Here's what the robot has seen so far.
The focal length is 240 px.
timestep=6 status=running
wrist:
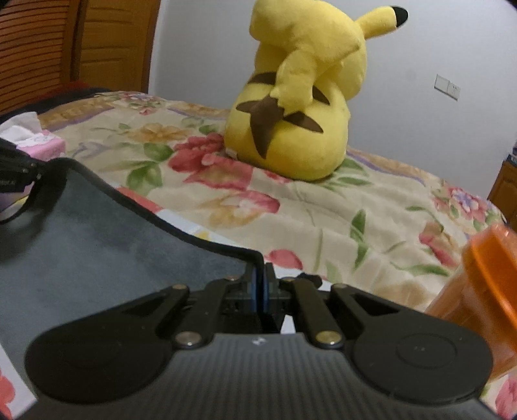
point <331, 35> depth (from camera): 26.9 centimetres
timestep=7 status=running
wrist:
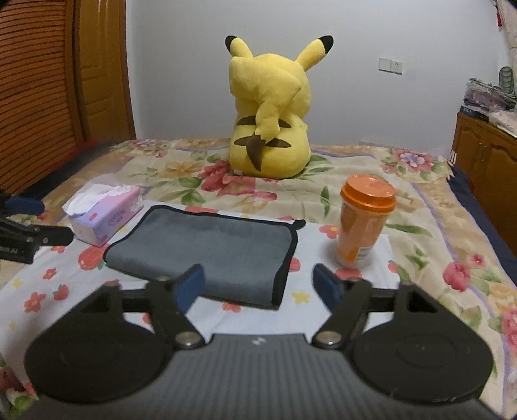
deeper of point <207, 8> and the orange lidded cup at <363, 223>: point <207, 8>
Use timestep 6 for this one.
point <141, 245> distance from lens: 17.7 centimetres
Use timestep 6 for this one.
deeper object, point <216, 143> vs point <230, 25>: point <230, 25>
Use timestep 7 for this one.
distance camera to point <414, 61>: 109.1 centimetres
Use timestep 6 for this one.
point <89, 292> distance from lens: 13.4 centimetres
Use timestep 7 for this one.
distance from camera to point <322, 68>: 130.0 centimetres
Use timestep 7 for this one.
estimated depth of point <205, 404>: 3.4 centimetres
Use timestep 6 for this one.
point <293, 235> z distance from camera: 28.6 centimetres
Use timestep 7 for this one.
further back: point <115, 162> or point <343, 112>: point <343, 112>
